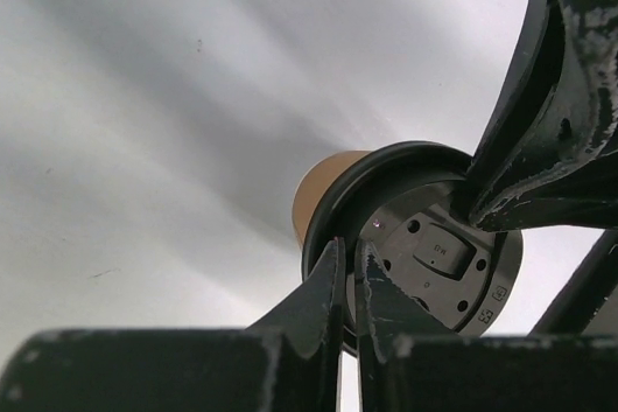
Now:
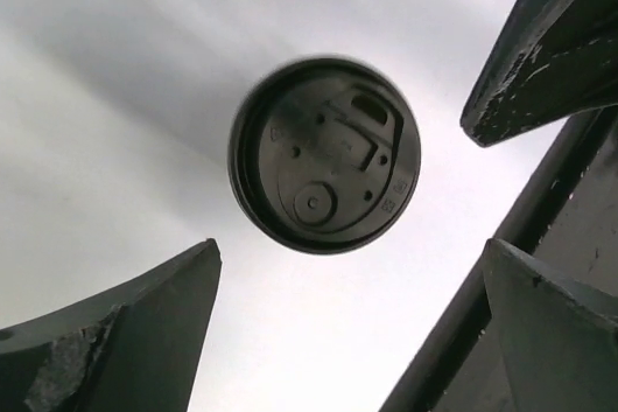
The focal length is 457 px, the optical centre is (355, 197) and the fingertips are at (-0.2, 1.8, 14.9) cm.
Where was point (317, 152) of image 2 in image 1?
[411, 262]
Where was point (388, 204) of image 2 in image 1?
[486, 314]
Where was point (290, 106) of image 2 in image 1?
[384, 215]
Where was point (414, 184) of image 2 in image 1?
[512, 286]
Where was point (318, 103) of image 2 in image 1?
[416, 211]
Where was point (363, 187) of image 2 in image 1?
[457, 297]
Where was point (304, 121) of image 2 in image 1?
[398, 233]
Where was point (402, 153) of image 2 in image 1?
[504, 258]
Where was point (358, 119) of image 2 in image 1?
[456, 222]
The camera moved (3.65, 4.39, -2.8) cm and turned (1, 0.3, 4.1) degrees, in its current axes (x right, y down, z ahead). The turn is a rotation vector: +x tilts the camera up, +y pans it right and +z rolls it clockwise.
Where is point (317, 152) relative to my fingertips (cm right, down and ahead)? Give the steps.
Match in image 1: (411, 262)
Lens distortion: small
Without the rotation = (411, 262) rotated by (-1, -0.3, -4.1) degrees = (414, 266)
Parallax in y = 266 − 152 = 114 px
Pixels from centre = 266 − 197 = 69 px
Depth = (focal length × move down − pixels from centre × move ahead) / parallax = (457 × 4.39 − 69 × (-2.8)) / 114 = (2006.23 − (-193.2)) / 114 = 2199.43 / 114 = 19.3 cm
Right of the camera = (x − centre x) × depth / focal length = (317 − 355) × 19.3 / 457 = -1.6 cm
Down from the camera = (y − centre y) × depth / focal length = (152 − 197) × 19.3 / 457 = -1.9 cm
From the fingertips = (right, down, depth) − fingertips = (-1.6, -1.9, 19.3) − (-0.2, 1.8, 14.9) = (-1.4, -3.7, 4.4) cm
If I closed now, would that point be between the fingertips? no
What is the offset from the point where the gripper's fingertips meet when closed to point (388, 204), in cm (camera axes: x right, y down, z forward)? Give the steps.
Match in image 1: (486, 314)
Lens distortion: small
Without the rotation = (486, 314) rotated by (-1, -0.3, -4.1) degrees = (492, 313)
Parallax in y = 313 − 204 = 109 px
Pixels from centre = 313 − 197 = 116 px
Depth = (focal length × move down − pixels from centre × move ahead) / parallax = (457 × 4.39 − 116 × (-2.8)) / 109 = (2006.23 − (-324.8)) / 109 = 2331.03 / 109 = 21.4 cm
Right of the camera = (x − centre x) × depth / focal length = (388 − 355) × 21.4 / 457 = 1.5 cm
Down from the camera = (y − centre y) × depth / focal length = (204 − 197) × 21.4 / 457 = 0.3 cm
From the fingertips = (right, down, depth) − fingertips = (1.5, 0.3, 21.4) − (-0.2, 1.8, 14.9) = (1.7, -1.5, 6.5) cm
If I closed now, would that point be between the fingertips? no
